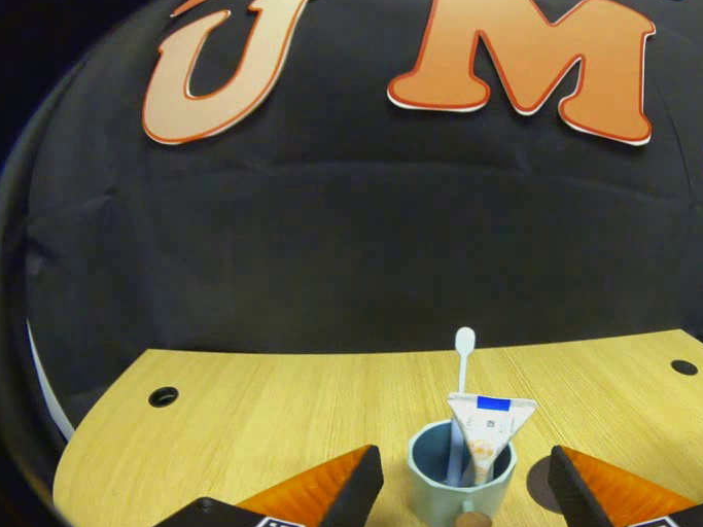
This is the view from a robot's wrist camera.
What's the range from the camera to the spot at pixel (330,142)?
(a) 79.6 cm (b) 41.7 cm
b
farther from camera: the spot at pixel (277,289) or the spot at pixel (467,127)?
(a) the spot at pixel (467,127) (b) the spot at pixel (277,289)
b
From the camera's viewpoint, is the spot at pixel (508,72) closer in than the spot at pixel (526,317)?
(a) Yes (b) No
a
Estimate the camera's range to the spot at pixel (613,97).
(a) 31.0 cm (b) 67.2 cm (c) 145.7 cm (d) 14.3 cm
a
I want to know how far the spot at pixel (492,250) is from the camera.
(a) 303.0 cm (b) 159.1 cm (c) 43.9 cm (d) 83.6 cm
c
how far is the spot at pixel (492,250) from the spot at pixel (330,142) in real life
(a) 14.4 cm (b) 58.1 cm (c) 116.8 cm (d) 28.9 cm
d
